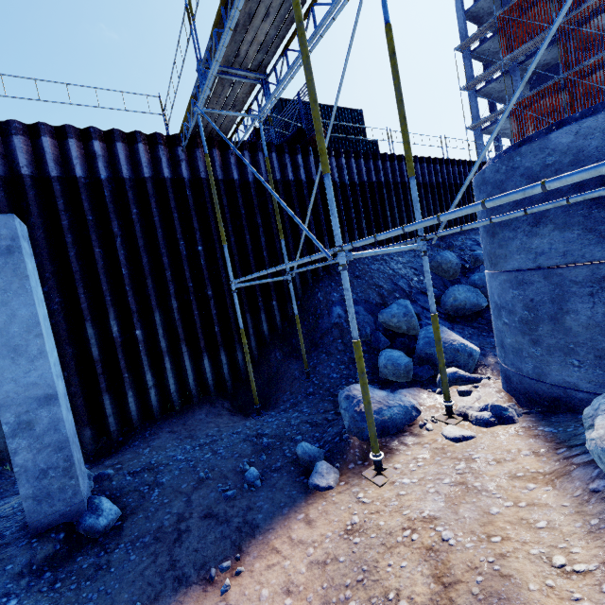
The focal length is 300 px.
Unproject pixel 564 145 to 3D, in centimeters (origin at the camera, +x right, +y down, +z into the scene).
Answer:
(285, -171, 329)

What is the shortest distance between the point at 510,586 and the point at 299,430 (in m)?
4.30

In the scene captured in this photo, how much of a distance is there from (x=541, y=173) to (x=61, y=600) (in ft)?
23.1

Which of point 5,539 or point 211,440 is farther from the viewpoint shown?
point 211,440

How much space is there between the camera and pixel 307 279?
10.6 metres

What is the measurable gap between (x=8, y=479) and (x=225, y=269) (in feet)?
21.6

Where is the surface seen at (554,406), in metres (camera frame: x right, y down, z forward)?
(3.26, 1.35, 3.91)

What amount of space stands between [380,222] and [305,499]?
35.9 ft

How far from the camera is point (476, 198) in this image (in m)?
4.78

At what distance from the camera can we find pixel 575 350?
3566mm

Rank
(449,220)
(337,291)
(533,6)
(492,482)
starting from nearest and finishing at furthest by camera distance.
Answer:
1. (492,482)
2. (337,291)
3. (449,220)
4. (533,6)

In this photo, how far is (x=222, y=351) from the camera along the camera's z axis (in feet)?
29.4

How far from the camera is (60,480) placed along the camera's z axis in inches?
162

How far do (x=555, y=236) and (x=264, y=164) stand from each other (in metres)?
8.55

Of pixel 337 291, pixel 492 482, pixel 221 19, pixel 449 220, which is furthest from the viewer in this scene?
pixel 449 220

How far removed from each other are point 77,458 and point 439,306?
381 inches

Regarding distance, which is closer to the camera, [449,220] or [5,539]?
[5,539]

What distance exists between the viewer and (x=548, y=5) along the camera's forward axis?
2711 centimetres

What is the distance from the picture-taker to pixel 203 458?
554 cm

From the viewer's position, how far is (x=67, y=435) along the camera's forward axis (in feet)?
13.7

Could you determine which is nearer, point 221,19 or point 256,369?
point 221,19

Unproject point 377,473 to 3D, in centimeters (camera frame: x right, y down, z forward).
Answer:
(91, 208, 368)

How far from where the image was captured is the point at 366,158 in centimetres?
1240
